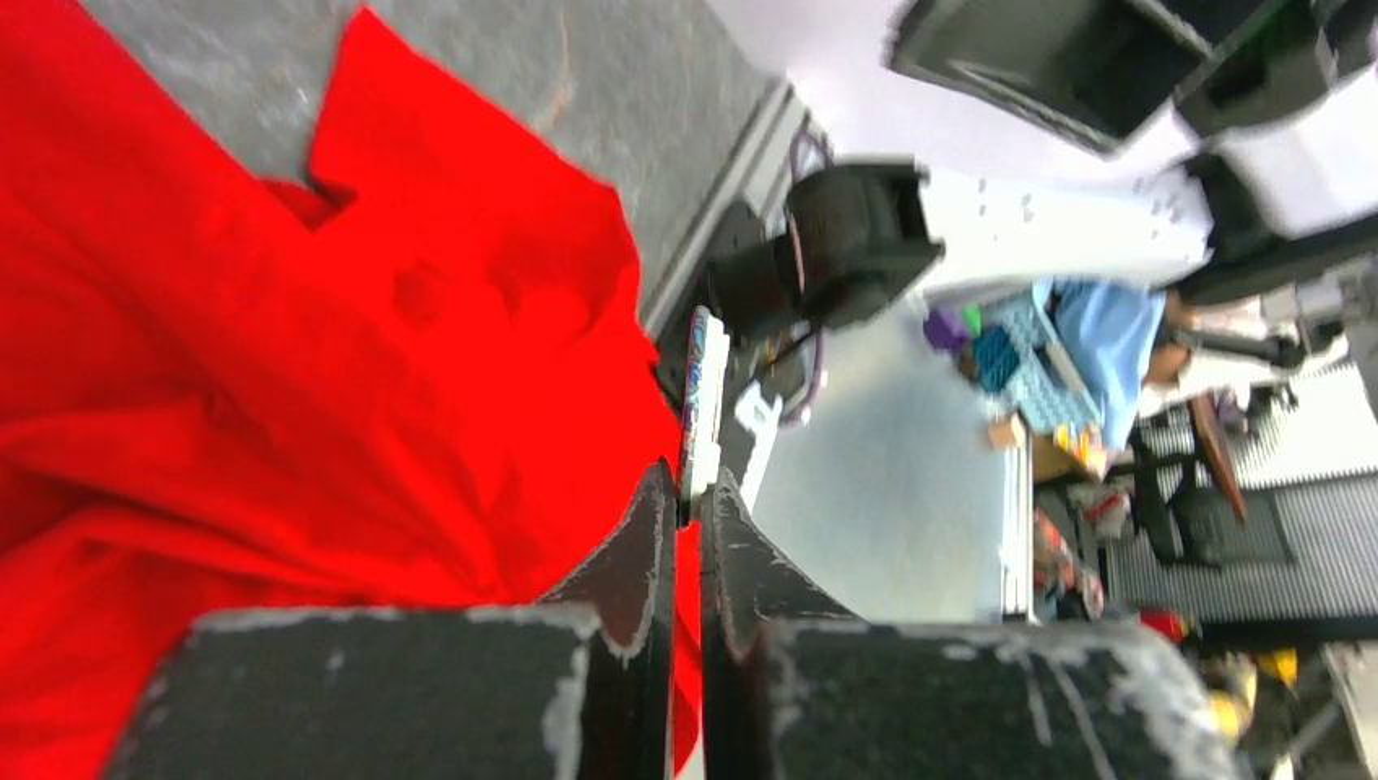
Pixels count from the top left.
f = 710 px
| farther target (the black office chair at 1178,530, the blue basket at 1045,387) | black office chair |
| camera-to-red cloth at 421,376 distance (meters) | 0.235 |
